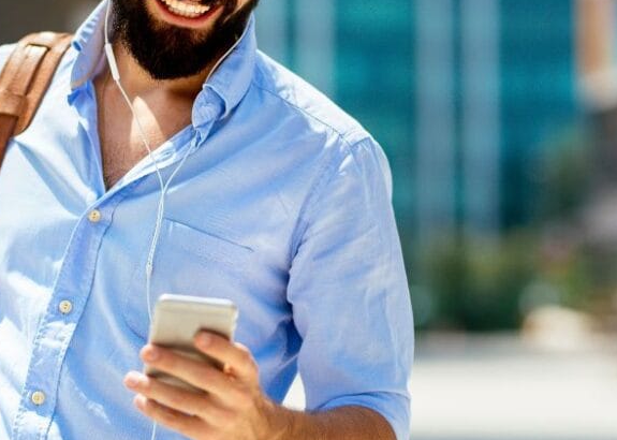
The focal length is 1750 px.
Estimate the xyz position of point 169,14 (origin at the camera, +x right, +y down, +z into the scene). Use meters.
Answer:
(-0.19, -0.28, 2.40)

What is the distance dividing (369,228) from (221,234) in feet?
0.65

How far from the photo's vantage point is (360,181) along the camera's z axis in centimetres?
234

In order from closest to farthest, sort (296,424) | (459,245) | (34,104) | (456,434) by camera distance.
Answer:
(296,424) < (34,104) < (456,434) < (459,245)

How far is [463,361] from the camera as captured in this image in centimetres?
3987

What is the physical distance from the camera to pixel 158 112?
2531 mm

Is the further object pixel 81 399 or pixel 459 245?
pixel 459 245

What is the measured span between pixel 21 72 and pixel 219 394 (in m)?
0.91

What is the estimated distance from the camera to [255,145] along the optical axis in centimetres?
238

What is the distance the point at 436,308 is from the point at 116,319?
193 ft

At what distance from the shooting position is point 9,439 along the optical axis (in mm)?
2362

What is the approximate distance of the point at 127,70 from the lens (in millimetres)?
2604

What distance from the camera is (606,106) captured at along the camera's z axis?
44434mm

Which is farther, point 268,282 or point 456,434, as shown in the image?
point 456,434

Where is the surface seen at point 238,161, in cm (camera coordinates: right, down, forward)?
(-9, -8, 237)

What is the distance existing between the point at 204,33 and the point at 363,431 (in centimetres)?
59

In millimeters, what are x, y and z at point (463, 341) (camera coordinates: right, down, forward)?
(4794, 3777, 54773)

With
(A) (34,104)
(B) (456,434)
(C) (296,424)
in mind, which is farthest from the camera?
(B) (456,434)

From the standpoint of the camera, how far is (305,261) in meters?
2.33

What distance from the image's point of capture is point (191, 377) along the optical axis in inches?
74.6

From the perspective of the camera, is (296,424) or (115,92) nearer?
(296,424)

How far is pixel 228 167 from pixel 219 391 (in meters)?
0.52

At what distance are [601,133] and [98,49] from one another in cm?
4332
